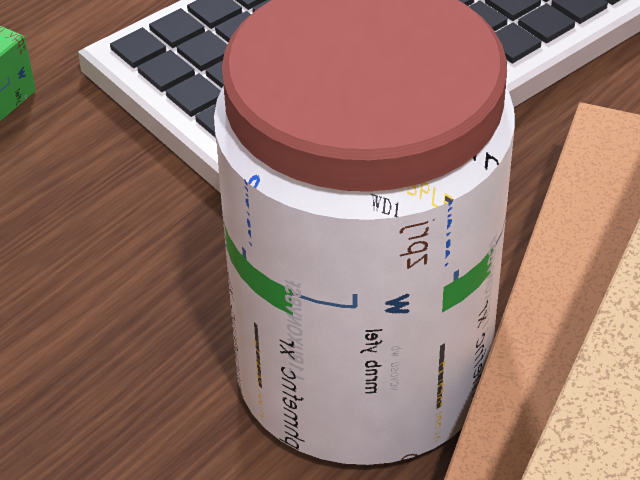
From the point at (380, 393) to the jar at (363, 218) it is 3 inches.
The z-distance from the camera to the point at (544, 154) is 23 inches.
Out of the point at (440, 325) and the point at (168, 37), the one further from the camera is the point at (168, 37).
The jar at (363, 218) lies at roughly 16 inches from the camera.
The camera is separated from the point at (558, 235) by 20 inches.
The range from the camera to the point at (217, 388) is 20 inches.
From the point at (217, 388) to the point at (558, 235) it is 5 inches.
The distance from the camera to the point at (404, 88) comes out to 16 inches.
